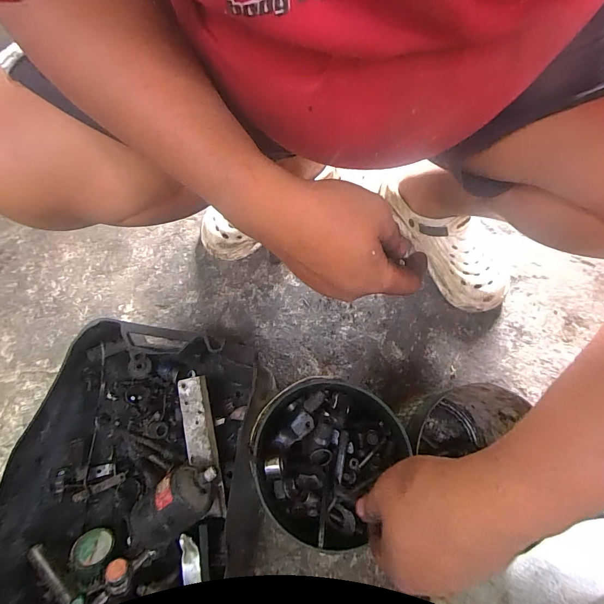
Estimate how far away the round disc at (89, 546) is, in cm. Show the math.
Edges: (108, 529), (74, 567)
True size ≈ 7.0 cm
Size in the image = √((108 − 74)² + (567 − 529)²) = 51 px
Focal length ≈ 350 px
Depth = focal length × true size / size in the image = 350 × 7.0 / 51 = 48.0 cm
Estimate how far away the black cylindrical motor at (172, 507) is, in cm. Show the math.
Edges: (130, 547), (214, 469)
True size ≈ 15.9 cm
Size in the image = √((214 − 130)² + (547 − 469)²) = 115 px
Depth = focal length × true size / size in the image = 350 × 15.9 / 115 = 48.4 cm
